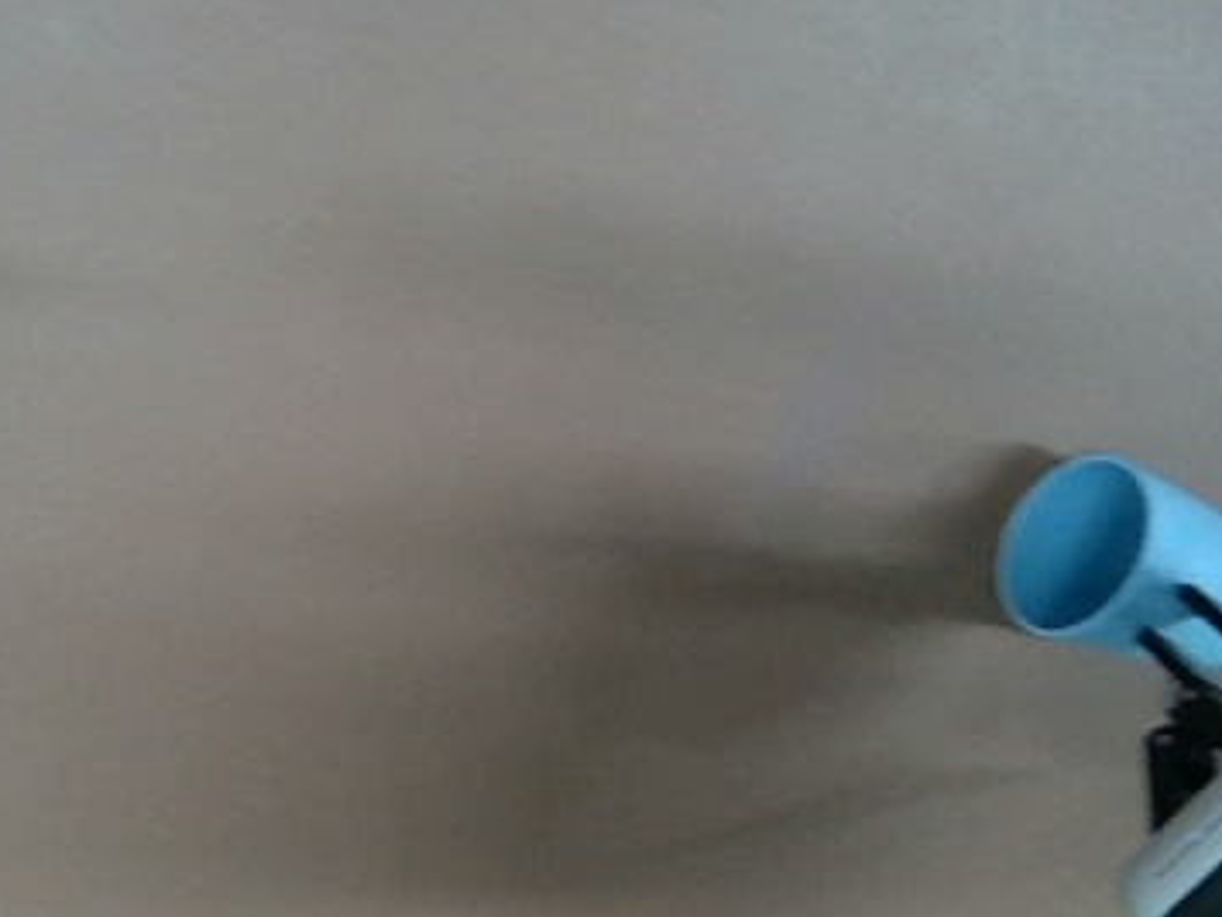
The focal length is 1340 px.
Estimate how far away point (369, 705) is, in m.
0.566
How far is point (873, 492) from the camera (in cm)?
56.6
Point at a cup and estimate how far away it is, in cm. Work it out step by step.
Pixel: (1110, 558)
Edge pixels: (1103, 647), (1186, 492)
Apparent size = sqrt((1186 - 1103)^2 + (647 - 492)^2) = 176 px
Actual size: about 6.9 cm
Depth = focal length * actual size / apparent size = 1340 * 6.9 / 176 = 52.5 cm
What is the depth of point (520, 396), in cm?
52.3
